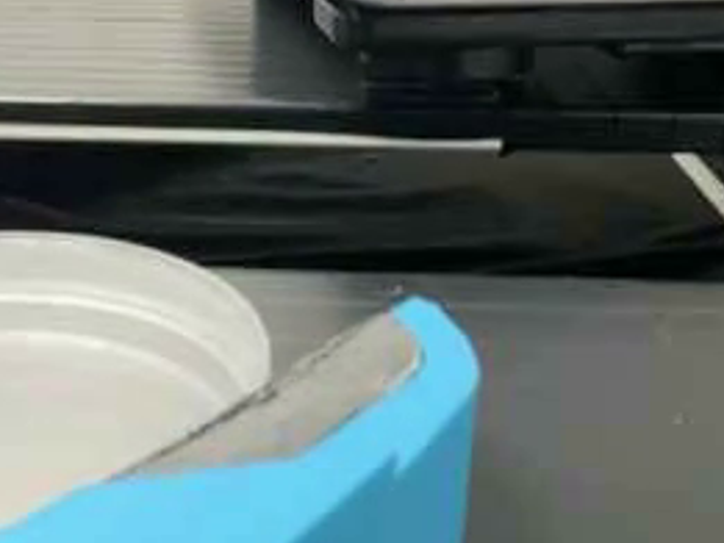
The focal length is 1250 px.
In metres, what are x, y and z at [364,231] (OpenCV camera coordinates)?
(0.002, -0.025, 0.764)

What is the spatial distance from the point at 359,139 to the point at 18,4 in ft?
0.678

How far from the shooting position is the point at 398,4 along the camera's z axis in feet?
1.011

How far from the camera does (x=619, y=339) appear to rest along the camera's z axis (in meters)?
0.221

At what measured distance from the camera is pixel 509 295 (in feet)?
0.781

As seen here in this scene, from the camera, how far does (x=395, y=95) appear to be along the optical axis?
0.392 metres

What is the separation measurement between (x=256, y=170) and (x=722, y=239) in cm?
30.1

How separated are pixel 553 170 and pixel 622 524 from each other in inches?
27.72

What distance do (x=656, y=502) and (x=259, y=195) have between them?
641 mm

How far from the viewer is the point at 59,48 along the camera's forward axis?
17.24 inches

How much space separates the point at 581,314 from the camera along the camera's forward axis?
0.230m

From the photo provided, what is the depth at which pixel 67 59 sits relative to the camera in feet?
1.380

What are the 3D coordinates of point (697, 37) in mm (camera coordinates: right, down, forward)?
(90, -63, 340)

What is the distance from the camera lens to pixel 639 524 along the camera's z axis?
17.0 cm

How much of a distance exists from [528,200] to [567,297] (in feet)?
1.886

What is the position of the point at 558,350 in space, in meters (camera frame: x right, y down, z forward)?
(0.033, 0.013, 0.217)

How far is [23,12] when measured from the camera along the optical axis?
0.494 meters
